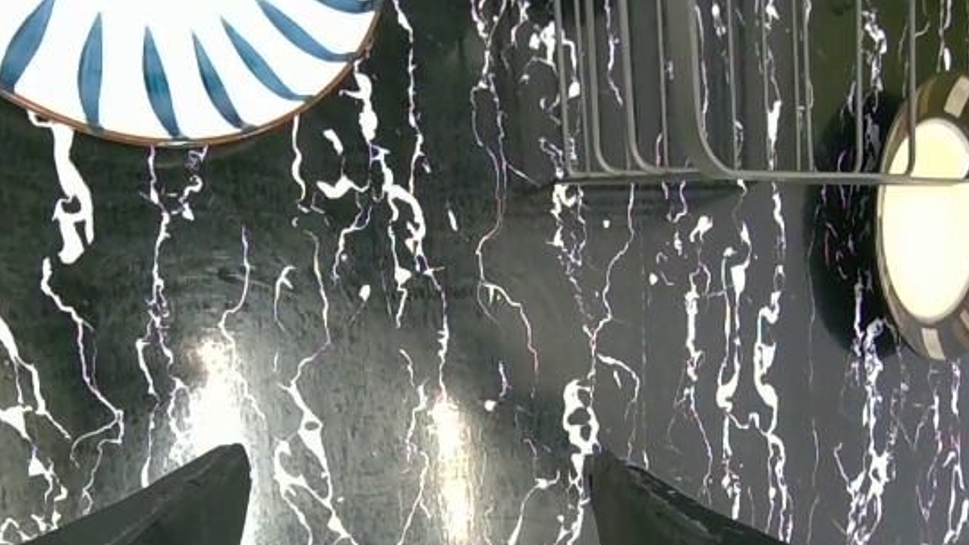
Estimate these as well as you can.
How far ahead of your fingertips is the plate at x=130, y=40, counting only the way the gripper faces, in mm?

180 mm.

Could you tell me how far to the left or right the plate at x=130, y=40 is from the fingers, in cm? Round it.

Left 11 cm.

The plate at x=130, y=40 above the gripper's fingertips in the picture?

Yes.

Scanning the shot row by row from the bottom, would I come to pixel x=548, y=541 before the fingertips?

Yes.

